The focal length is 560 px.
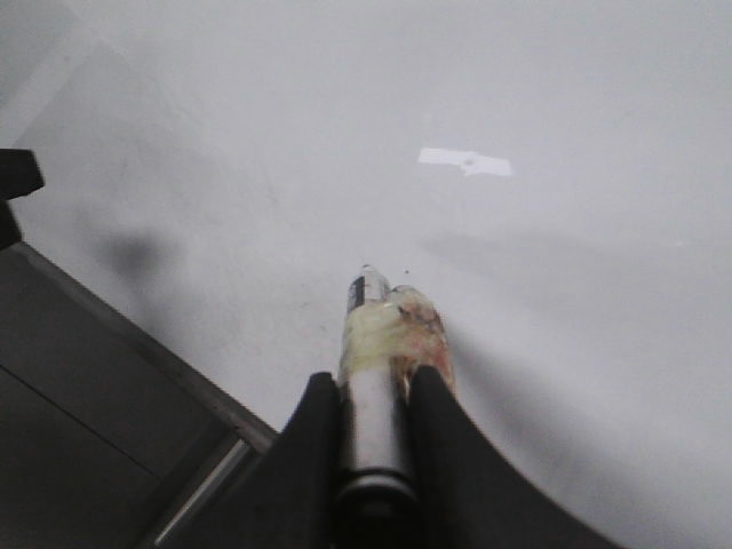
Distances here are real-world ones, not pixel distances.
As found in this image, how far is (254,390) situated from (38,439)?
3.143 ft

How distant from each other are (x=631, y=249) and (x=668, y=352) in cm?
3.5

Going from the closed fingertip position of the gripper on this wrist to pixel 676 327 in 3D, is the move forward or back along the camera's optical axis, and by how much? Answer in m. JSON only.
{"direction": "forward", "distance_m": 0.063}

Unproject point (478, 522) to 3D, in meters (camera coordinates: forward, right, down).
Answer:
(0.064, 0.012, 0.030)

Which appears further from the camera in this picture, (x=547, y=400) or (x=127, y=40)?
(x=127, y=40)

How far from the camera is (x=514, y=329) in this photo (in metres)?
0.221

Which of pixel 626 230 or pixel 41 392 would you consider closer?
pixel 626 230

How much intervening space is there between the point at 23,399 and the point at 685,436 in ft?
3.785

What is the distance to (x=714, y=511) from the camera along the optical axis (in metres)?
0.180

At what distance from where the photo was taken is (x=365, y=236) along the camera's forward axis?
0.885ft

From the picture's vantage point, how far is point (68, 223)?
534 mm

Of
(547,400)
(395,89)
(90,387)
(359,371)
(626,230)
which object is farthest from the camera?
(90,387)

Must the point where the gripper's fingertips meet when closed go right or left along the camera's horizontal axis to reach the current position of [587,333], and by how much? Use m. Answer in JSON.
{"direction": "right", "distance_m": 0.077}

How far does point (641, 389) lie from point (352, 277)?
0.456 ft

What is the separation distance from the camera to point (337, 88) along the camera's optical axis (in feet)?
0.876

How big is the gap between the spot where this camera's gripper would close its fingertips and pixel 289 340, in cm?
21.1

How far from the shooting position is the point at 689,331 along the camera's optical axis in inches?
7.01

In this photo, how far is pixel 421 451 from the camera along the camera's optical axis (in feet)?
0.284

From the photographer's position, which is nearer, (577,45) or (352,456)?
(352,456)

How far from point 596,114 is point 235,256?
23.1 cm

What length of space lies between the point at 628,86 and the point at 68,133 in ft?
1.540

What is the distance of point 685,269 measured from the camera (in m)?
0.176

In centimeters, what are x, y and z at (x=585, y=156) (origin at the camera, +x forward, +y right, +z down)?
(19.3, 7.3, -3.6)

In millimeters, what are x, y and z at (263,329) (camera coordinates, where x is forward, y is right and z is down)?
(339, -65, 41)

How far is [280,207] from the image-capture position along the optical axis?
309mm

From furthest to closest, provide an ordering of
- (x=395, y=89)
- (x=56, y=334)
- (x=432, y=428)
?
(x=56, y=334)
(x=395, y=89)
(x=432, y=428)

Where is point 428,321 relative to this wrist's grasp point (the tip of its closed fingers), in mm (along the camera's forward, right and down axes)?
(49, 16, -14)
